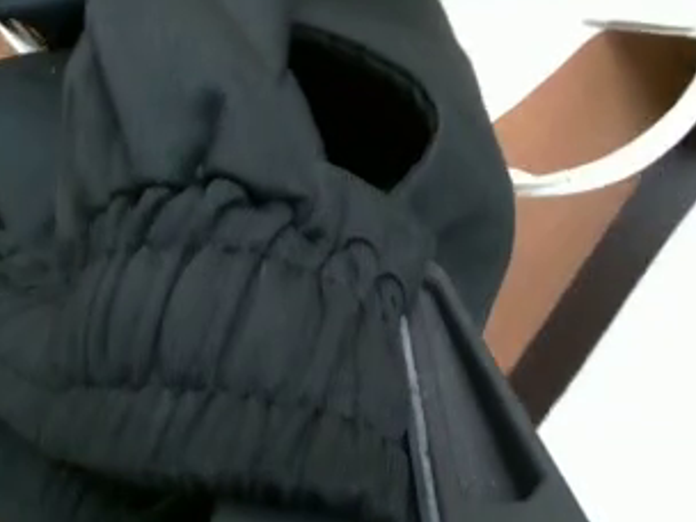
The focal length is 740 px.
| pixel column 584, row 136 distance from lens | 76 cm |
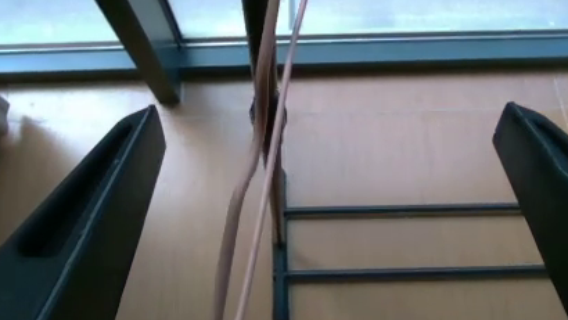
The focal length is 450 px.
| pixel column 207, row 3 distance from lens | 121 cm |
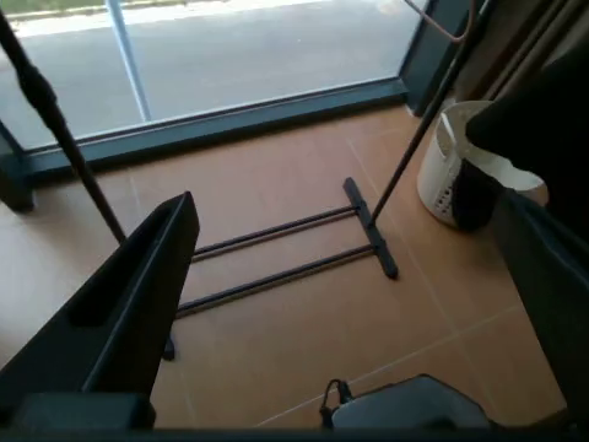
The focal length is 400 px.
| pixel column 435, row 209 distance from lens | 145 cm |
